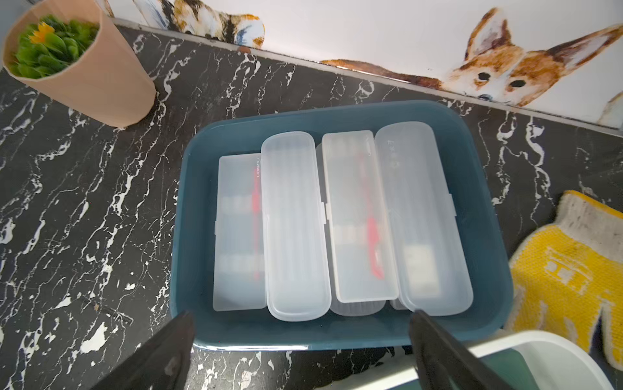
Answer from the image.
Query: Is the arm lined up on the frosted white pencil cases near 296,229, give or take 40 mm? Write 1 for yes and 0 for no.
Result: 0
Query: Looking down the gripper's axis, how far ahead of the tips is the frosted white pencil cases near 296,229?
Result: ~0.16 m
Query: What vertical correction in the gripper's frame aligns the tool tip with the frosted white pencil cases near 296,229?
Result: 0.07 m down
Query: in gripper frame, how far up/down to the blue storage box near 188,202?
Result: 0.04 m down
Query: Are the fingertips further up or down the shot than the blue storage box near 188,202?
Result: down
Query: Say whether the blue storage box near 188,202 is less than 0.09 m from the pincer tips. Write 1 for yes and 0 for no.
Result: 0
